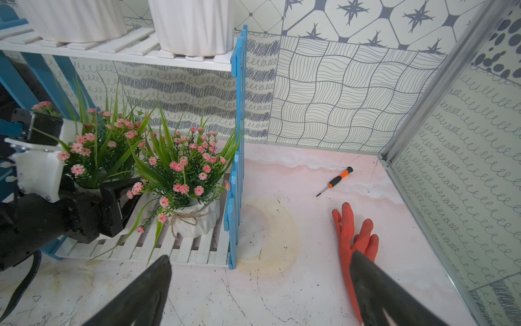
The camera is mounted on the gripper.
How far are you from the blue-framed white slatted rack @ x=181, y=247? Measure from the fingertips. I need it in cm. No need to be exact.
27
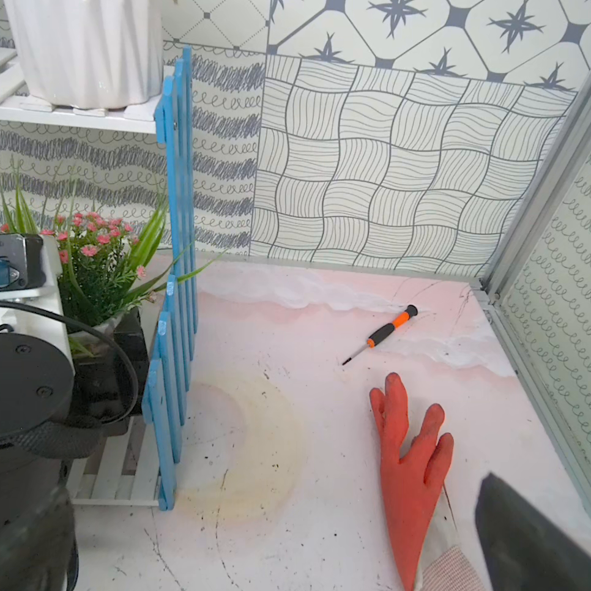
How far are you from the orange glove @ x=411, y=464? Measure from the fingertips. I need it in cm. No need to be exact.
33
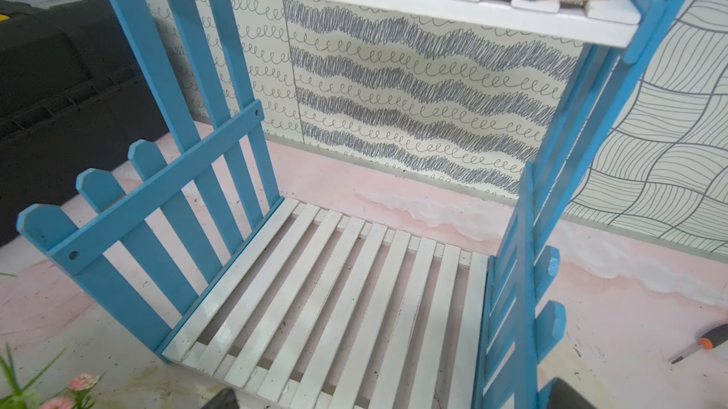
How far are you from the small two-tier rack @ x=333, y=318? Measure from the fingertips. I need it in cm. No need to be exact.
22
